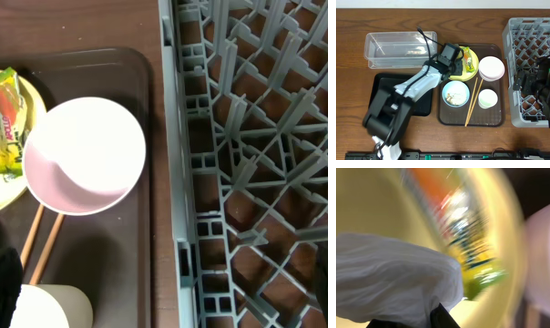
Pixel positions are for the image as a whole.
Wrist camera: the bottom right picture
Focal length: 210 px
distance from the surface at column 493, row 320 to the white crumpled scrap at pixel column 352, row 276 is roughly 12.2cm
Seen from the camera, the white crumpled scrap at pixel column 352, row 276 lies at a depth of 7.3cm.
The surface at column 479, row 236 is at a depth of 16.3cm.
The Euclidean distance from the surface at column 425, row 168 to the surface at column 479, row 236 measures 6.5cm.
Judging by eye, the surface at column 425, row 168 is 14.2cm from the camera.
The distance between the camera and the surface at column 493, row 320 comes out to 16.3cm.
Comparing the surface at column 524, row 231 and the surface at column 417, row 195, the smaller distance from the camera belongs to the surface at column 417, row 195.
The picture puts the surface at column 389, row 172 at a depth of 14.2cm.
